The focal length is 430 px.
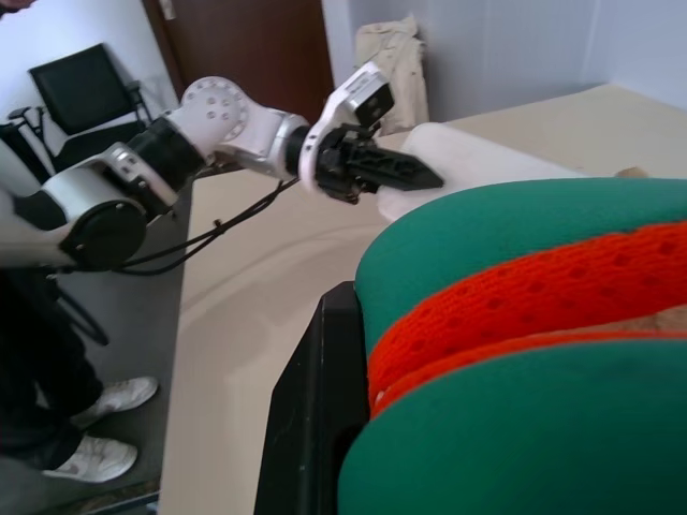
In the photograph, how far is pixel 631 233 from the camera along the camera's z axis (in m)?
0.06

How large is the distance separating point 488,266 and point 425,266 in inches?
0.40

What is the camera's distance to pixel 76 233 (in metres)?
0.31

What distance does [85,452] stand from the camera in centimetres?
92.1

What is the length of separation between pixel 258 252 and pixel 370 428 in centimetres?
42.8

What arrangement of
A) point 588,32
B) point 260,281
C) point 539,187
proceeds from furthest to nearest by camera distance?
point 588,32 → point 260,281 → point 539,187

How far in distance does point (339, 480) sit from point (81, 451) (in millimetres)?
1100

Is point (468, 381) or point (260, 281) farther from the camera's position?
point (260, 281)

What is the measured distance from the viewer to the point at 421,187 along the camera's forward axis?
12.46 inches

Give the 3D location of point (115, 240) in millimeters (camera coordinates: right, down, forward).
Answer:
(-175, -13, 332)

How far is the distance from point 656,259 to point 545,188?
0.069 feet

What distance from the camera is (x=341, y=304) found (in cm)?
7.6

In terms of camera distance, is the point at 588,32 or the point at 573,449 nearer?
the point at 573,449

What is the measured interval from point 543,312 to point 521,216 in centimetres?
1.6

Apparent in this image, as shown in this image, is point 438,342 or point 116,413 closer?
point 438,342

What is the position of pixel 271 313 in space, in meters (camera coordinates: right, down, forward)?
(-0.063, 0.054, 0.403)

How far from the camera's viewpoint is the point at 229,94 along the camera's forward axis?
1.202ft

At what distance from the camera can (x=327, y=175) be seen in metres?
0.35

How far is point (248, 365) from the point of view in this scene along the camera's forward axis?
361 millimetres

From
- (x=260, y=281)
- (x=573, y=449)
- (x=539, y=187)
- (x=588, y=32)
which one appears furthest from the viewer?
(x=588, y=32)

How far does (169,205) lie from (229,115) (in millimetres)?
94

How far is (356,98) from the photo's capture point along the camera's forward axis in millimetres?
355

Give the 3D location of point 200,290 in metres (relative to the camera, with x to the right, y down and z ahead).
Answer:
(-0.145, 0.035, 0.445)
